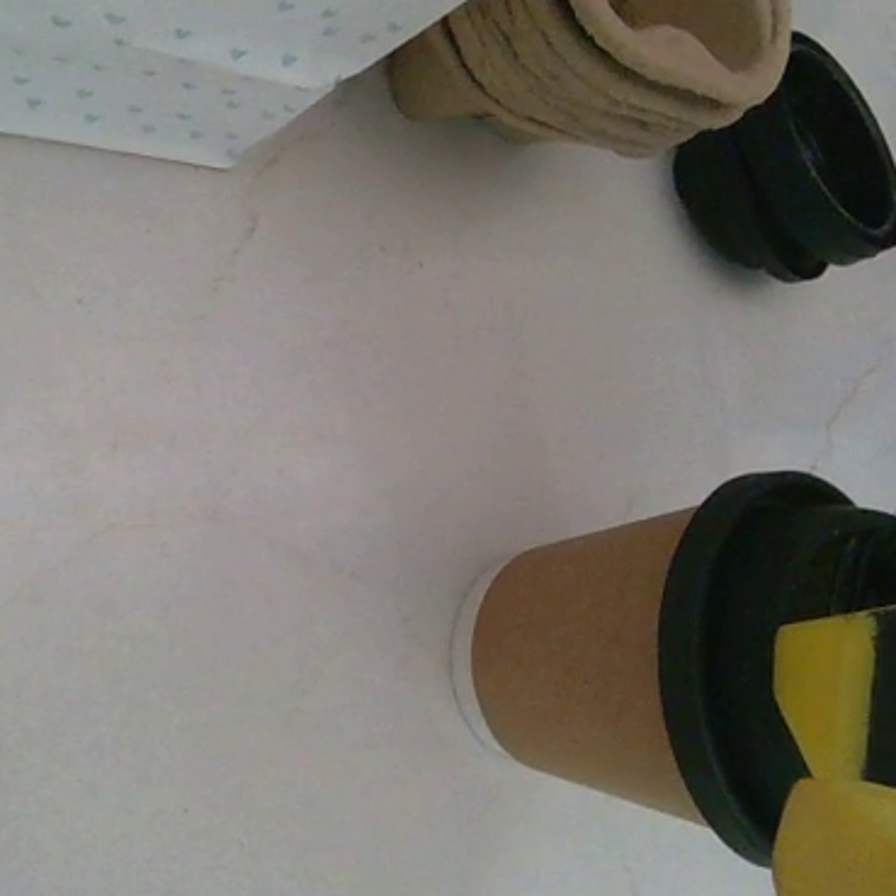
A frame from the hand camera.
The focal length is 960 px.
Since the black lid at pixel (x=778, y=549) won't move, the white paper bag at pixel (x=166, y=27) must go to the right in the image to meet it.
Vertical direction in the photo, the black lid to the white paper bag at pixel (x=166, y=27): up.
